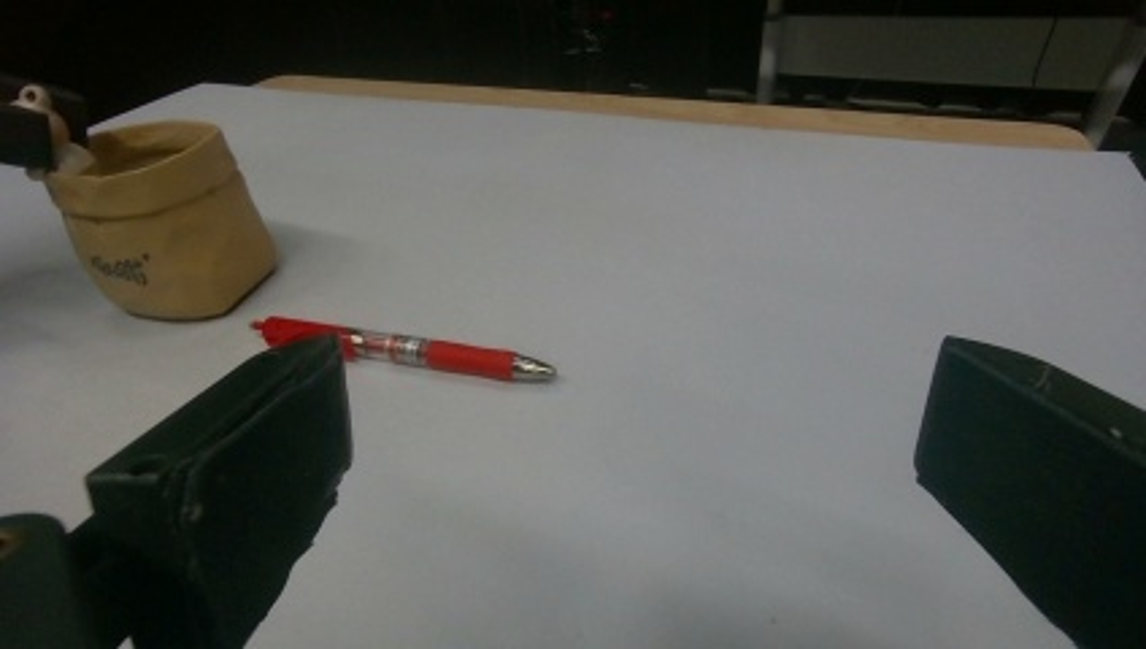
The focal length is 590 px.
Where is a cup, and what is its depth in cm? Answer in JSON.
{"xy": [166, 223], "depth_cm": 25.5}
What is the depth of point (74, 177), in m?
0.240
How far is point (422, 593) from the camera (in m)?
0.173
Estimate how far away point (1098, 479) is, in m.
0.063
